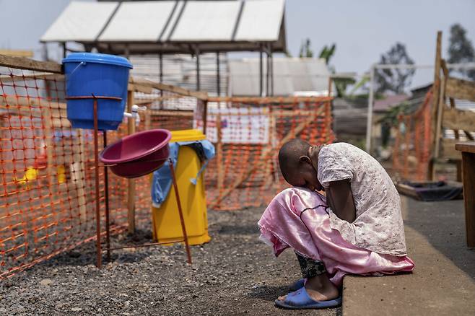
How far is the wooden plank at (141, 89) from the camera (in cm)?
558.2
